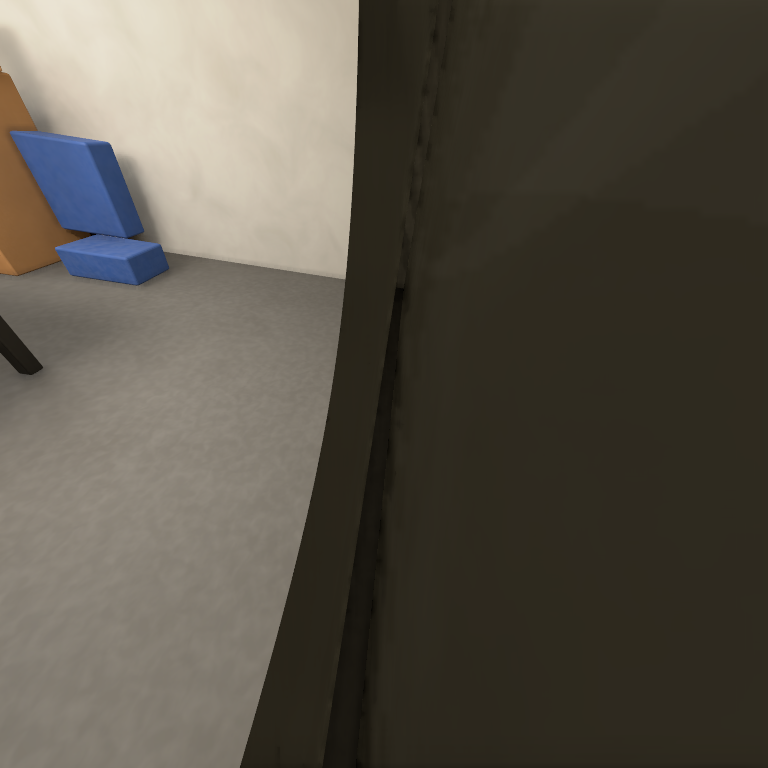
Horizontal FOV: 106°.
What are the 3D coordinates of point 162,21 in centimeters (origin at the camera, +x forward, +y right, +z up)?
(189.0, -144.8, 237.0)

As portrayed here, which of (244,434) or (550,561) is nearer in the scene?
(550,561)

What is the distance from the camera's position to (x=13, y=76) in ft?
6.996

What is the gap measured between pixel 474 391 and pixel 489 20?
57.3 cm

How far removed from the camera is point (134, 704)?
734 mm

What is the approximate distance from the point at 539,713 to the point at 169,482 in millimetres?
1430

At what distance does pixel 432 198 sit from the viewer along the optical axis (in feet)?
3.198

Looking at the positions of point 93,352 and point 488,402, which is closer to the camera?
point 488,402

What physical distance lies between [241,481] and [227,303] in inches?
63.83

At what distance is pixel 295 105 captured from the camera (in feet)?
6.872

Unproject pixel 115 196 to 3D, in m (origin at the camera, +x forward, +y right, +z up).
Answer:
(2.289, -2.125, 1.484)

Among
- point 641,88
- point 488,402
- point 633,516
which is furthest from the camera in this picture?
point 488,402

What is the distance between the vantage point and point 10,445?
120.2cm

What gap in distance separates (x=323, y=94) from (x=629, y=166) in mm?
2811

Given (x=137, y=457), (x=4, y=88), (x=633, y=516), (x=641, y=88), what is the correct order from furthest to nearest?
(x=4, y=88)
(x=137, y=457)
(x=641, y=88)
(x=633, y=516)

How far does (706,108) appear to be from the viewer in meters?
0.079

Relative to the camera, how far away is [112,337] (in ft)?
5.902

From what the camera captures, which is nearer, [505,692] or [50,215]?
[505,692]

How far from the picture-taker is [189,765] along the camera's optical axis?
676mm

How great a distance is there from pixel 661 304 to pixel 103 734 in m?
1.299

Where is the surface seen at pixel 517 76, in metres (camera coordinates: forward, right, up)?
(0.250, 0.116, 0.266)

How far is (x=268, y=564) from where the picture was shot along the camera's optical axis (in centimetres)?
99.5

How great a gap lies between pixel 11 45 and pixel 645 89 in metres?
4.021
